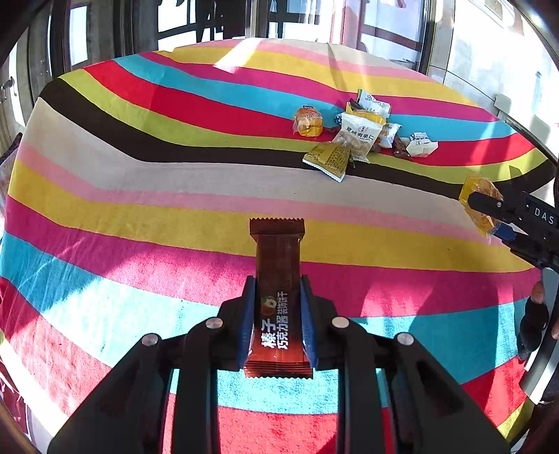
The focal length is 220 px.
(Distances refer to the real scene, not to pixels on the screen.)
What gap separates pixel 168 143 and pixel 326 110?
28.1 cm

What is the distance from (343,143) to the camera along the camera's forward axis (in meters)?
0.27

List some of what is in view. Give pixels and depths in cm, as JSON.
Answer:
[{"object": "yellow-green sachet", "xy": [328, 157], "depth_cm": 23.3}, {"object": "brown wafer bar", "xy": [278, 279], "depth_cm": 11.5}, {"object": "white nut packet", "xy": [356, 138], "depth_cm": 26.8}, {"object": "striped tabletop", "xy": [140, 217], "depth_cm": 17.9}, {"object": "white folded packet", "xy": [421, 145], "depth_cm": 27.9}]

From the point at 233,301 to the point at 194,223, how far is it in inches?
4.07

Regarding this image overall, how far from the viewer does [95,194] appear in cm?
19.8

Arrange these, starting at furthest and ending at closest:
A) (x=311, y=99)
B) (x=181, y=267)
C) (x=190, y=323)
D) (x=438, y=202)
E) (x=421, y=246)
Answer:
(x=311, y=99)
(x=438, y=202)
(x=421, y=246)
(x=181, y=267)
(x=190, y=323)

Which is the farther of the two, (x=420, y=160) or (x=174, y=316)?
(x=420, y=160)

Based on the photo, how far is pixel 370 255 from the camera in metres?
0.16

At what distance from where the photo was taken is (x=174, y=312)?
0.12 m

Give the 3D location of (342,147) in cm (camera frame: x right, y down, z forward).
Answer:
(7.5, -9.7, 23.3)

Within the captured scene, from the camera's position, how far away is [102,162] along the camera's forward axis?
0.20m

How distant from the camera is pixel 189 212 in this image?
0.610 ft

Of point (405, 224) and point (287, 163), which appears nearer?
point (405, 224)

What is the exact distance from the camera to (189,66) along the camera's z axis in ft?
1.02

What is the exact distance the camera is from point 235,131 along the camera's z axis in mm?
304

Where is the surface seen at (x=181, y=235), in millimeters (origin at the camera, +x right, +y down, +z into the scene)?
(-81, 5, 167)

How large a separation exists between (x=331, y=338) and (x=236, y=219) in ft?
0.44

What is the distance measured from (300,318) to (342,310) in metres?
0.04
